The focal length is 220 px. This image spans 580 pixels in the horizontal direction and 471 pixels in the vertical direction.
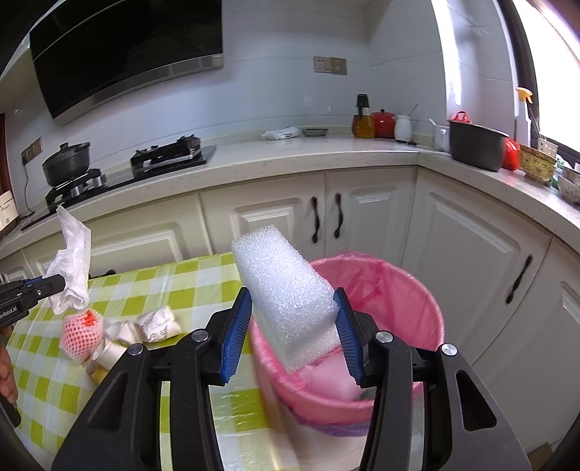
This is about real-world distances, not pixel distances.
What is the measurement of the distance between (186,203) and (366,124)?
71.4cm

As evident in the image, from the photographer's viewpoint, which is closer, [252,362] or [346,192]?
[252,362]

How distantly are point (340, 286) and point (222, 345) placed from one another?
31.4cm

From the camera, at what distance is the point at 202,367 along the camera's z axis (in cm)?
6.2

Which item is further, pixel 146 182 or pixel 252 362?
pixel 146 182

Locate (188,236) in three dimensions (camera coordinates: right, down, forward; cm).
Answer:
(-24.5, -0.7, 49.6)

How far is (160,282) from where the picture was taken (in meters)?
0.427

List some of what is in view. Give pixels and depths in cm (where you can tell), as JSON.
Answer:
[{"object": "red-netted fruit", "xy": [80, 332]}, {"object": "white foam block", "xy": [286, 293], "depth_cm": 11.8}, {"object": "stove", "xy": [169, 155], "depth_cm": 57.1}, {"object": "pink-lined bin", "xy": [406, 301], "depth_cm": 29.5}]

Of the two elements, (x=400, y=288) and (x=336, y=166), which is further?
(x=336, y=166)

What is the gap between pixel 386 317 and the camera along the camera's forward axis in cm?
33.9

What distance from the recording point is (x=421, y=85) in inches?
24.22

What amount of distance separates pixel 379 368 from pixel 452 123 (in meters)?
0.599

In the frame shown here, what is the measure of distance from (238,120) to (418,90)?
0.790 meters

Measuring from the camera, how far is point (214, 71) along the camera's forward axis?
2.418 feet

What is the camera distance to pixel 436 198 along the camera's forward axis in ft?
1.712

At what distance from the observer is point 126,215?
42.0 cm

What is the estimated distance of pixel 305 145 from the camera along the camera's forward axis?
1.987 ft

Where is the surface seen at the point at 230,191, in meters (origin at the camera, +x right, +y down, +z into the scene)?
(-0.134, -0.107, 0.474)
